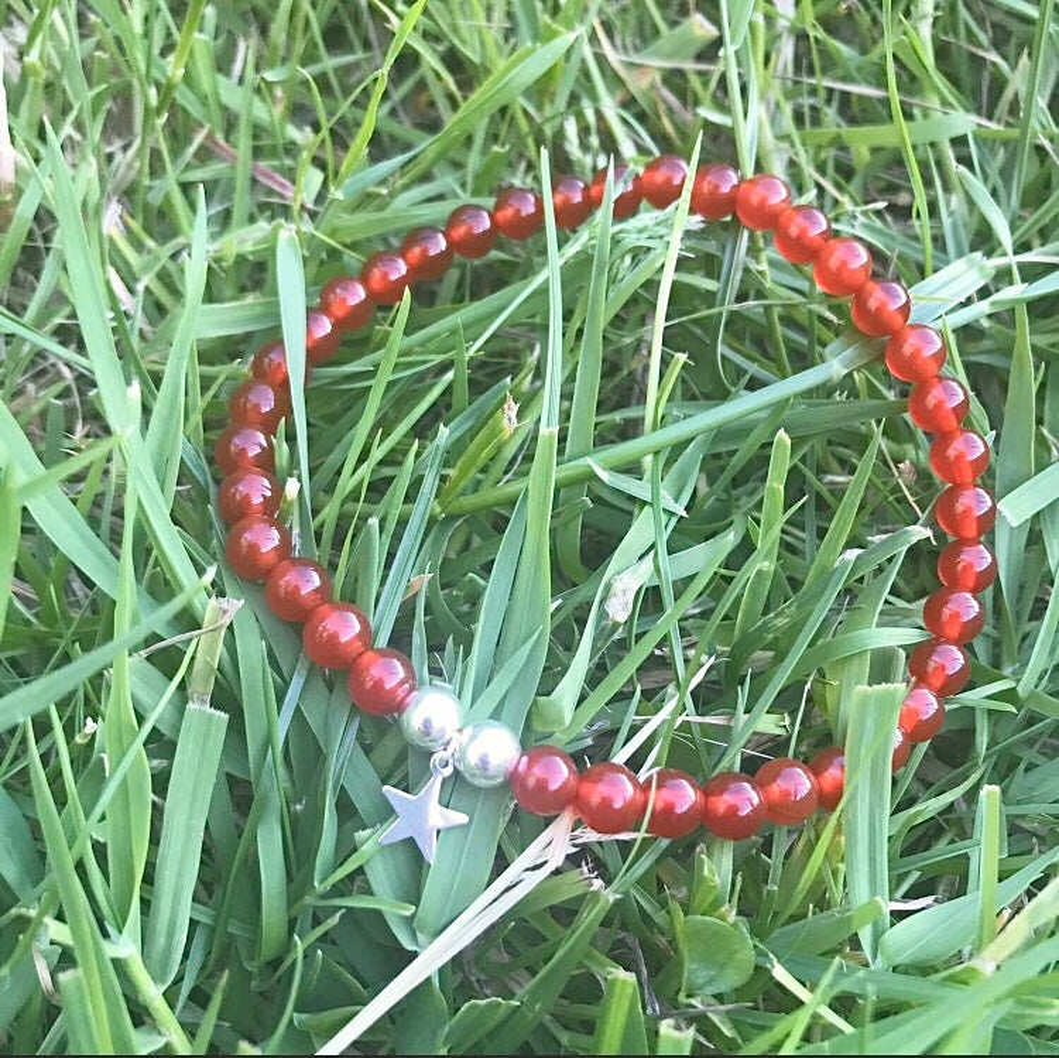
The Euclidean distance from the beaded bracelet near (493, 738) to the red bead near (545, 780) measures 0.6 centimeters.
In camera coordinates, the spot at (202, 733) has a depth of 14.5 centimeters.
Relative to the camera, the red bead near (545, 780) sits at a depth of 15.1 centimeters.
The estimated distance from the silver bead near (486, 753) to the star charm near (421, 817) is 0.8 centimeters.
The photo places the star charm at a depth of 14.9 centimeters.
